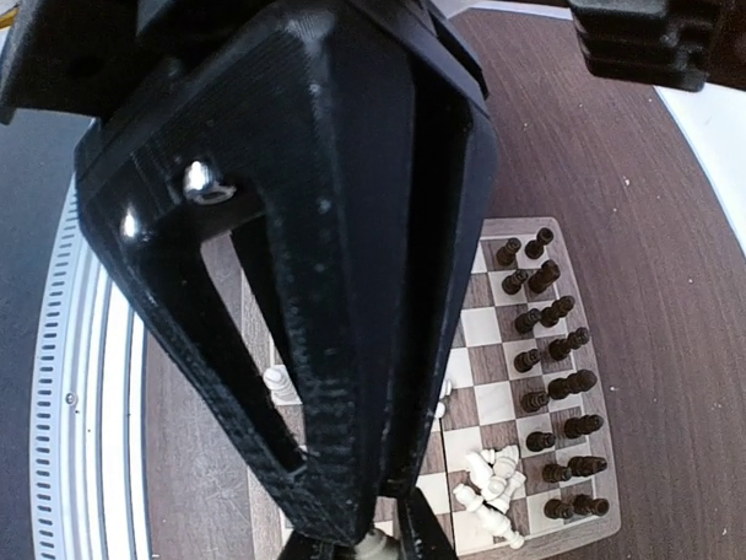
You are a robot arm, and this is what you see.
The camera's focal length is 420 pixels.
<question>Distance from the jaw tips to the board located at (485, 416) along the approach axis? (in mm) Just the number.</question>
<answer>164</answer>
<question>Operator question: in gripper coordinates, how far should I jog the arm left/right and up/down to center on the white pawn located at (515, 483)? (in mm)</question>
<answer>right 108 and down 145</answer>
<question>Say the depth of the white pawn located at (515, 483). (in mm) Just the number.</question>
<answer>257</answer>
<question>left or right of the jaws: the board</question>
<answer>right</answer>
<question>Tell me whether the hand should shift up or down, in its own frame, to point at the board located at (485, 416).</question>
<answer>down</answer>
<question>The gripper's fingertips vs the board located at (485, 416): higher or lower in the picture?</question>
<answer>lower</answer>
